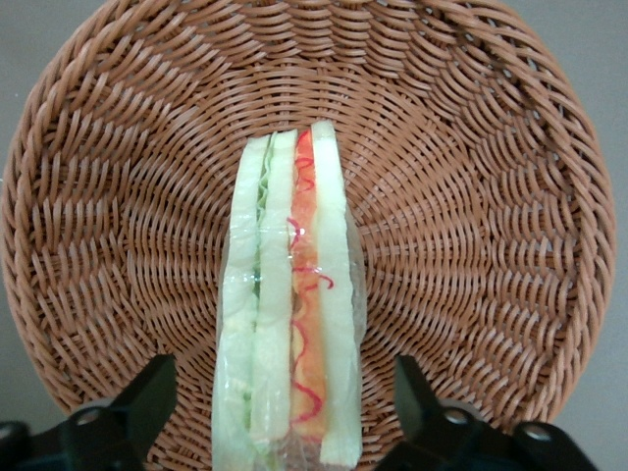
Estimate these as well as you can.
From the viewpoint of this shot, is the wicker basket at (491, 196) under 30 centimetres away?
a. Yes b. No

a

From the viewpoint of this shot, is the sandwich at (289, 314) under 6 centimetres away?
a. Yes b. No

b

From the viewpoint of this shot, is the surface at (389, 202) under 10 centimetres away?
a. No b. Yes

a

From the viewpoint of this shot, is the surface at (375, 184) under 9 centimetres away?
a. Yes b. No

b

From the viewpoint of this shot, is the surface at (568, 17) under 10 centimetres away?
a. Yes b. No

b

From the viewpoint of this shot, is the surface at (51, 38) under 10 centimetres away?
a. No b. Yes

a

